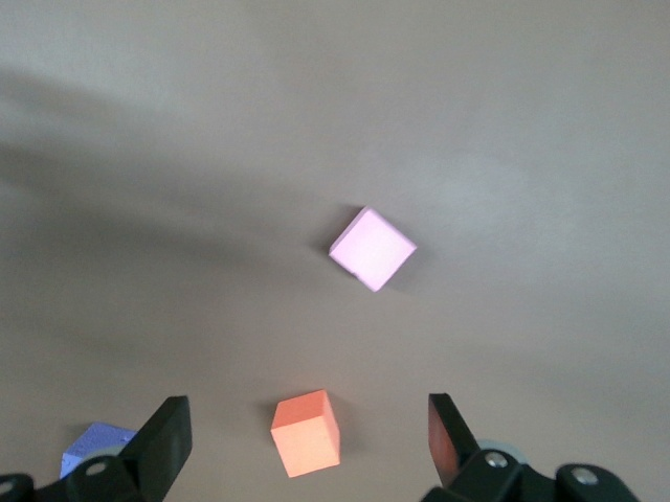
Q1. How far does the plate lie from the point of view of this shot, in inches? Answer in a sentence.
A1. There isn't a plate in this view.

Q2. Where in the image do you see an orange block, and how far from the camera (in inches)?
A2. (x=306, y=433), 17.1 inches

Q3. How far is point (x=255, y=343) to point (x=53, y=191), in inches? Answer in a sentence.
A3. They're about 11.3 inches apart.

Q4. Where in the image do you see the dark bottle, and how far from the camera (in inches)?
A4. I can't find the dark bottle in this picture.

